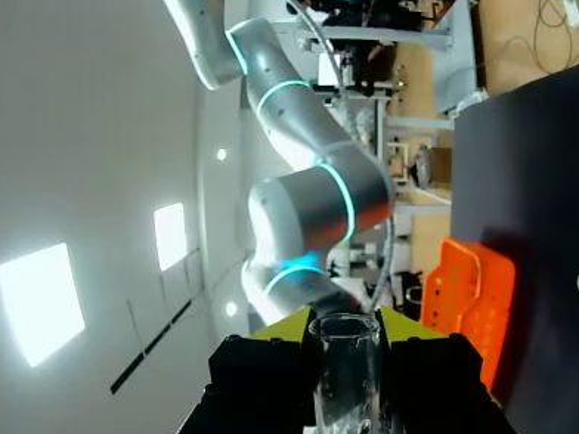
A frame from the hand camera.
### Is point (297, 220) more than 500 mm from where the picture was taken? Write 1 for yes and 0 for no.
0

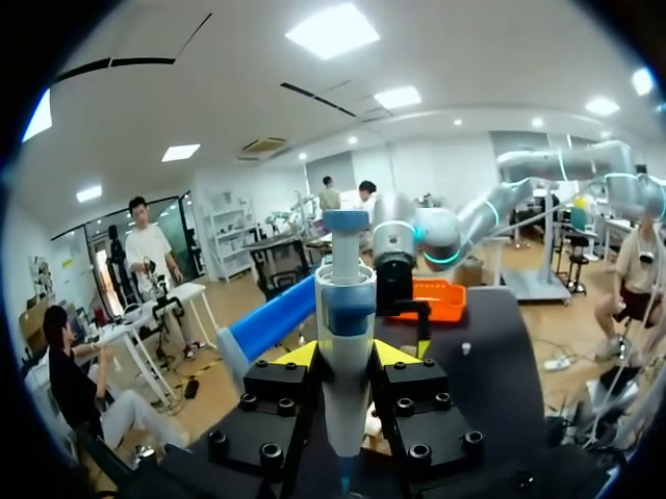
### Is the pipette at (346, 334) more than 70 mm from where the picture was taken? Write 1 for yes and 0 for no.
1

